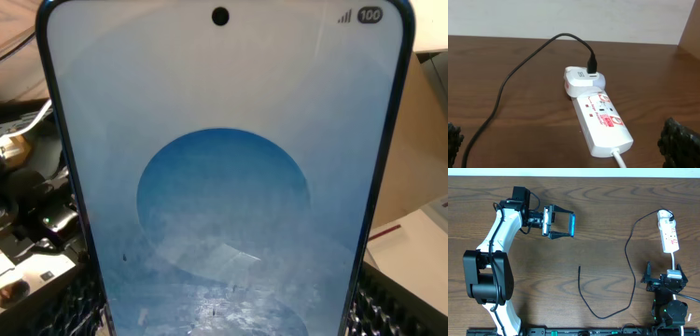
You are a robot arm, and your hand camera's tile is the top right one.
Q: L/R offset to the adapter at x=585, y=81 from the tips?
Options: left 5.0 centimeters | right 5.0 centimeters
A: right 5.0 centimeters
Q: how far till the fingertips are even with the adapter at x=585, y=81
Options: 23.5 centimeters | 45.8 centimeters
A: 23.5 centimeters
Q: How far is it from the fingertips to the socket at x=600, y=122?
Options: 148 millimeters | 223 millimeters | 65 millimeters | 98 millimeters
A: 223 millimeters
